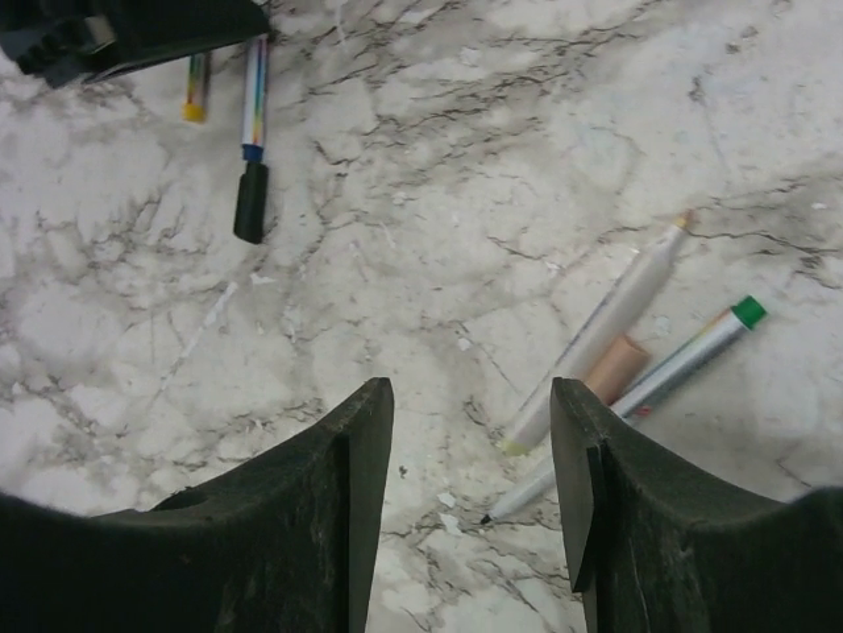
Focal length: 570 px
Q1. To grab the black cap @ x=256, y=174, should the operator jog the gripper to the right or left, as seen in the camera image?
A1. Left.

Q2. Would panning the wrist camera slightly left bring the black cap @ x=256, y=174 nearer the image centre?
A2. Yes.

